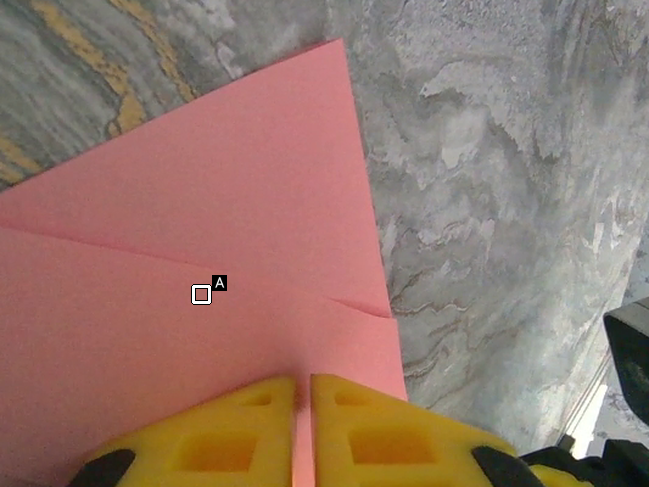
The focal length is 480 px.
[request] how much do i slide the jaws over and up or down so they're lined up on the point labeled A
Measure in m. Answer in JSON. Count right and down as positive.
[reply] {"right_m": -0.015, "down_m": -0.031}
